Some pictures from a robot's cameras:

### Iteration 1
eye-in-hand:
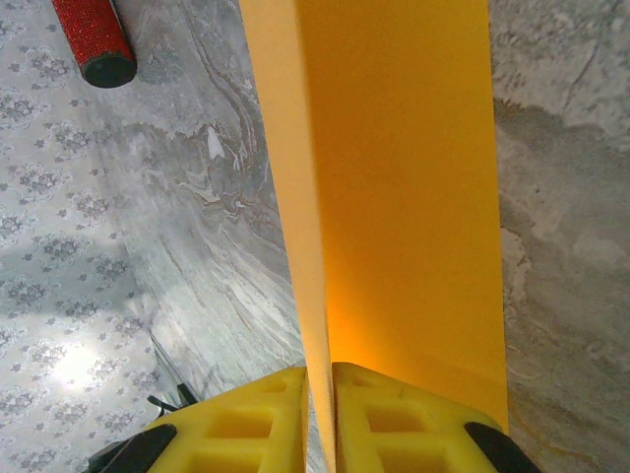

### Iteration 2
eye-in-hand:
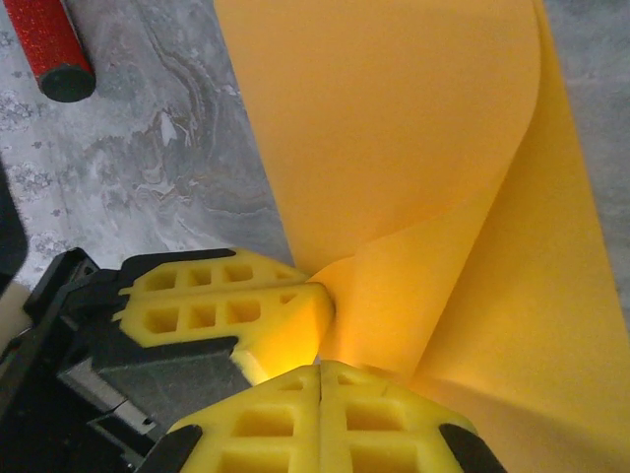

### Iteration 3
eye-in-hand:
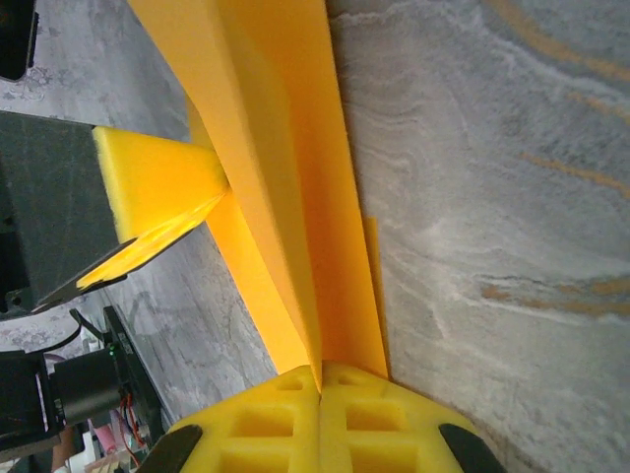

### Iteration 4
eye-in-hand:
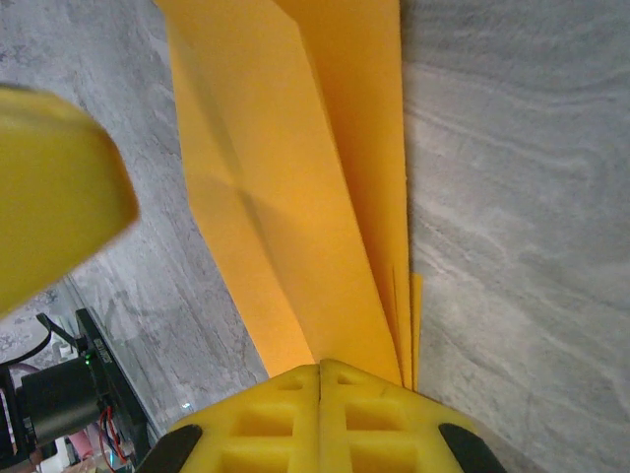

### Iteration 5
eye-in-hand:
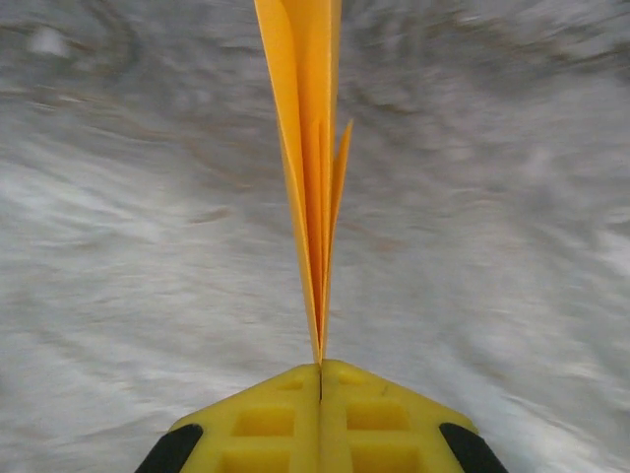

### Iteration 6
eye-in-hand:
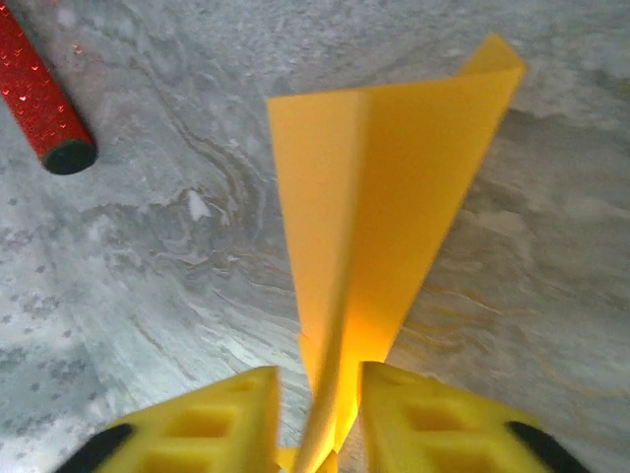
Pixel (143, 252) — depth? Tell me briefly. Pixel (143, 252) sits 30.3 centimeters from the camera.
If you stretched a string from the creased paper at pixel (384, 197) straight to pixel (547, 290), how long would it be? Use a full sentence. In the real scene, the creased paper at pixel (384, 197) and pixel (547, 290) are separated by 5.0 centimeters, point to point.
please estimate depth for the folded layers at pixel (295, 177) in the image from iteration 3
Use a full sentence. From the look of it, the folded layers at pixel (295, 177) in the image from iteration 3 is 8.8 centimeters from the camera.
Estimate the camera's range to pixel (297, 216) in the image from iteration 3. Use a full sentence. Seen from the camera, pixel (297, 216) in the image from iteration 3 lies at a depth of 8.7 centimeters.
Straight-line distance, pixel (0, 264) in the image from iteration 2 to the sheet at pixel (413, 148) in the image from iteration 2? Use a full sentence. As the crow flies, pixel (0, 264) in the image from iteration 2 to the sheet at pixel (413, 148) in the image from iteration 2 is 11.7 centimeters.
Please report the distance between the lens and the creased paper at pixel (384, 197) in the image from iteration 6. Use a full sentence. The creased paper at pixel (384, 197) in the image from iteration 6 lies at roughly 11.2 centimeters from the camera.
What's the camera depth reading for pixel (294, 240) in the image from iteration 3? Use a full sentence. The depth of pixel (294, 240) in the image from iteration 3 is 8.7 centimeters.
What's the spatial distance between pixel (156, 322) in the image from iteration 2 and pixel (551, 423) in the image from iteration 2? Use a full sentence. From pixel (156, 322) in the image from iteration 2 to pixel (551, 423) in the image from iteration 2 it is 10.6 centimeters.
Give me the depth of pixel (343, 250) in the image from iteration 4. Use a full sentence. Pixel (343, 250) in the image from iteration 4 appears at a camera distance of 7.5 centimeters.
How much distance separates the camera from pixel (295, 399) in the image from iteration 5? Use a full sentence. The distance from the camera to pixel (295, 399) in the image from iteration 5 is 7.3 centimeters.
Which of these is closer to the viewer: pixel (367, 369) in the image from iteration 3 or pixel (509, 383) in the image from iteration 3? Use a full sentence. Comparing pixel (367, 369) in the image from iteration 3 and pixel (509, 383) in the image from iteration 3, the smaller distance from the camera belongs to pixel (509, 383) in the image from iteration 3.
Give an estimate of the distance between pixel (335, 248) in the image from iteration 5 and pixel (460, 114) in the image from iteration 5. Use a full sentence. Measured point to point, pixel (335, 248) in the image from iteration 5 and pixel (460, 114) in the image from iteration 5 are 10.6 centimeters apart.
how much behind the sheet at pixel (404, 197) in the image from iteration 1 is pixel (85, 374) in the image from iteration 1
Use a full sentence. The depth gap between the sheet at pixel (404, 197) in the image from iteration 1 and the farther pixel (85, 374) in the image from iteration 1 is 57.9 centimeters.
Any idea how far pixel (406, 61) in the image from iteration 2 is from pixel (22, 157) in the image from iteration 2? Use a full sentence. Pixel (406, 61) in the image from iteration 2 and pixel (22, 157) in the image from iteration 2 are 74.0 centimeters apart.
